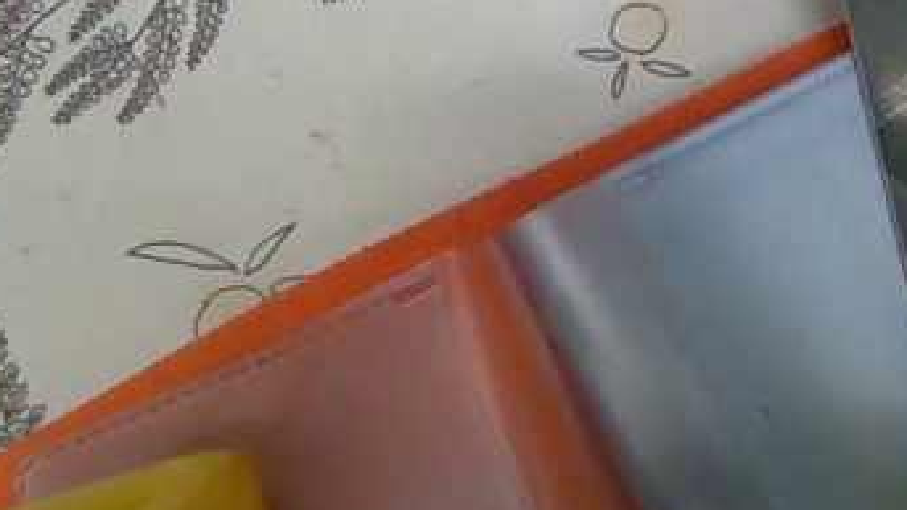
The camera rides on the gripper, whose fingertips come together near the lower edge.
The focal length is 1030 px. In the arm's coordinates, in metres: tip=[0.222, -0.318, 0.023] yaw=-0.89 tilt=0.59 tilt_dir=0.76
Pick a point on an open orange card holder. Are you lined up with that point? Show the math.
Open orange card holder: at (628, 408)
Going straight down, the gripper lands at: (629, 493)
Error right in the picture ≈ -0.001 m
Error up in the picture ≈ 0.007 m
Picture right, in the arm's axes = (cos(yaw), sin(yaw)) = (cos(-0.89), sin(-0.89)) = (0.629, -0.777)
Picture up, in the arm's axes = (-sin(yaw), cos(yaw)) = (0.777, 0.629)
Move = error right * picture right + error up * picture up = -0.001 * (0.629, -0.777) + 0.007 * (0.777, 0.629) = (0.005, 0.005) m
Goal = tip + move = (0.222, -0.318) + (0.005, 0.005) = (0.227, -0.313) m
Distance to move = sqrt(0.005^2 + 0.005^2) = 0.007 m
Lined up (within 0.02 m)? 0.007 < 0.02, so yes
